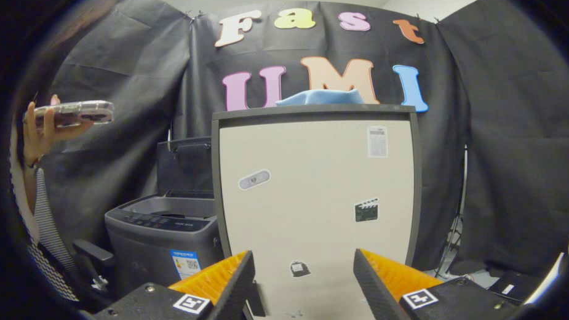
1. Distance from camera: which is greater, the grey washing machine or pixel (270, 47)?
Pixel (270, 47).
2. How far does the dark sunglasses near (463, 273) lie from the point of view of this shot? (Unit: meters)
I don't see the dark sunglasses anywhere in the frame.
3. Taking depth into account, what's the distance between pixel (432, 89) and pixel (232, 154)? (Unit: meters)
About 1.046 metres.
4. From the camera's point of view, is the beige cabinet near (314, 213) more than 0.7 metres away?
No.
